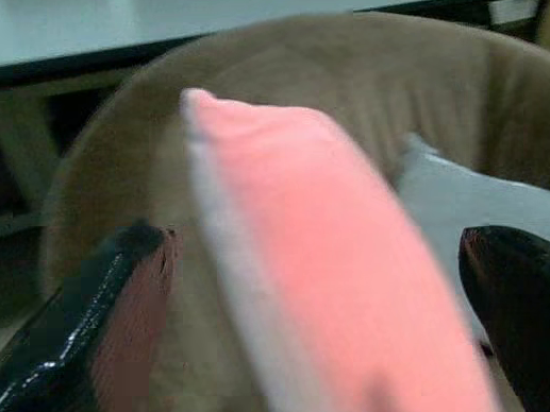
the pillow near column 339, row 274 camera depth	28.8 cm
